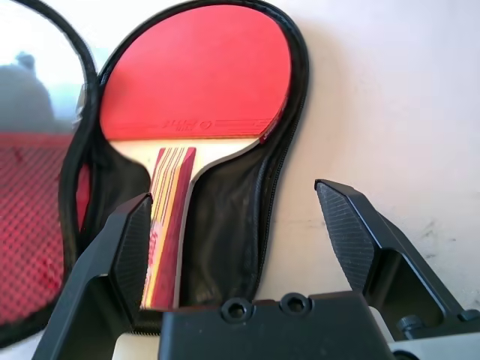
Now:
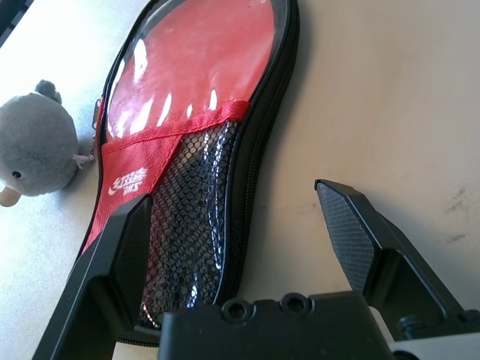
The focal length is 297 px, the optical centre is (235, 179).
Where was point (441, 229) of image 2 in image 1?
[419, 249]
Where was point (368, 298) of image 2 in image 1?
on the gripper
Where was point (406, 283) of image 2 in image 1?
on the gripper
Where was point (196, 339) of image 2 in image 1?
on the gripper
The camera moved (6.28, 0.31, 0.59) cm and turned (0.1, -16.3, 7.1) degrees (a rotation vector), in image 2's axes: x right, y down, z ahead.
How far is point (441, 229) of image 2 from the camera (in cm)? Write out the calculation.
In image 1: (419, 249)
Lens distortion: small
Without the rotation = (419, 249) rotated by (-0.1, 16.3, -7.1) degrees = (576, 233)
Shift in x = 576 − 441 = 135 px
Pixels from centre = 576 − 235 = 341 px
Depth = (focal length × move right − pixels from centre × move ahead) / shift = (297 × 6.28 − 341 × 0.59) / 135 = (1865.16 − 201.19) / 135 = 1663.97 / 135 = 12.3 cm
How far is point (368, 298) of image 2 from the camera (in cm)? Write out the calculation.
In image 1: it moves with the camera, so can't triangulate
Depth by eye ≈ 9.3 cm
